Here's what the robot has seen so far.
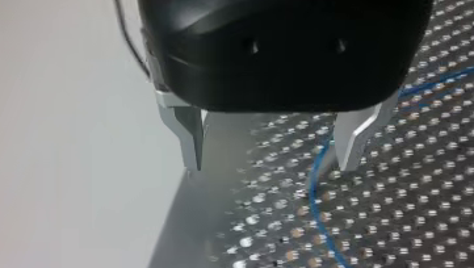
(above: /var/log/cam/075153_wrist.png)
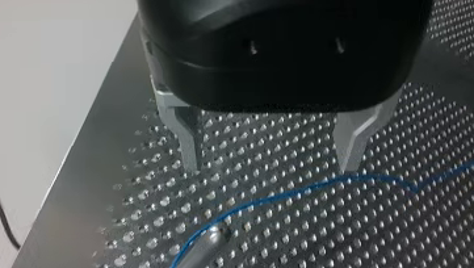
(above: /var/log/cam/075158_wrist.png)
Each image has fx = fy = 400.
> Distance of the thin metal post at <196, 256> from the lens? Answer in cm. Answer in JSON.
{"value_cm": 22.2}
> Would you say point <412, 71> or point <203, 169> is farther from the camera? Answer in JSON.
{"value": "point <412, 71>"}
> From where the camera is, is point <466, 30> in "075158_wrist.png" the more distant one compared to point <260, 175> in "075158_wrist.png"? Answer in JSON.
{"value": true}
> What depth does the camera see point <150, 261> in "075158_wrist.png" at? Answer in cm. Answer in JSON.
{"value_cm": 32.4}
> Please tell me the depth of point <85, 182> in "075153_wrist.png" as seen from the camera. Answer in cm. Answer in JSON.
{"value_cm": 35.2}
